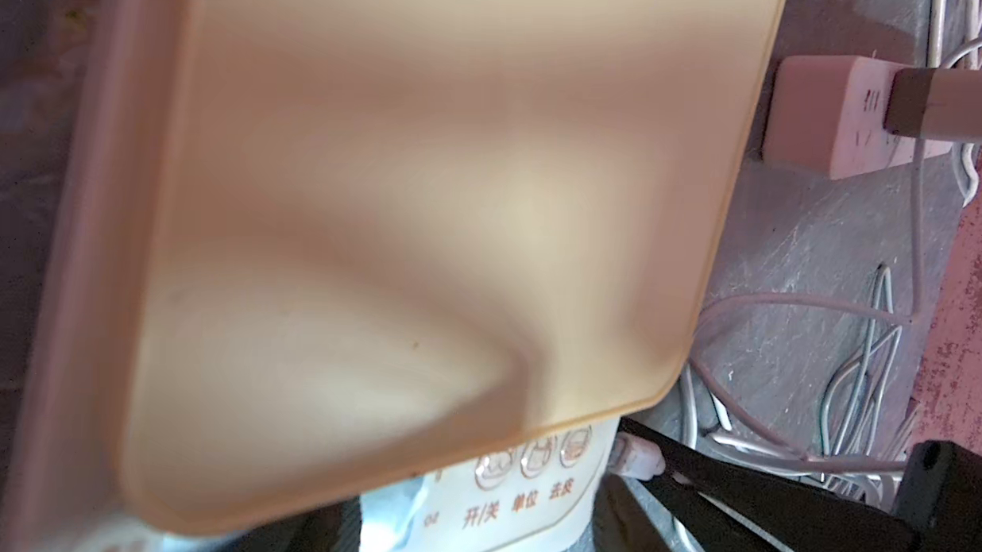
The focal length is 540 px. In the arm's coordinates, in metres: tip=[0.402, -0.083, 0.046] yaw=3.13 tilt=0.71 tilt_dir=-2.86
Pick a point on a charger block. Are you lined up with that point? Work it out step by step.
Charger block: pixel (827, 136)
Spot straight below the gripper: (376, 404)
Offset right in the image ≈ 0.182 m
Offset up in the image ≈ 0.041 m
Image right, in the arm's axes = (cos(yaw), sin(yaw)) = (cos(3.13), sin(3.13)) = (-1.000, 0.012)
Image up, in the arm's axes = (-sin(yaw), cos(yaw)) = (-0.012, -1.000)
Move = offset right · image right + offset up · image up = 0.182 · (-1.000, 0.012) + 0.041 · (-0.012, -1.000) = (-0.182, -0.039) m
Goal = tip + move = (0.402, -0.083) + (-0.182, -0.039) = (0.220, -0.122) m
Distance to move = √((-0.182)² + (-0.039)²) = 0.186 m
Lined up (within 0.02 m)? 0.186 ≥ 0.02, so no
